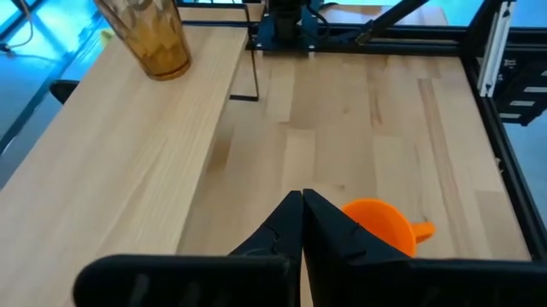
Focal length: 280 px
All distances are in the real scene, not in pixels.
The estimated distance from the spot at pixel <505, 250> to the spot at pixel <318, 87> is 37.0 cm.
The camera's distance to the spot at pixel <505, 250> comes out to 34.9 cm.
The camera's distance to the spot at pixel <104, 194> comes out to 26.2 cm.
Measured from the camera, the closer of the spot at pixel <28, 240> and the spot at pixel <23, 98> is the spot at pixel <28, 240>.
A string stretched from the spot at pixel <35, 61> to the spot at pixel <28, 240> would measure 225.3 cm.
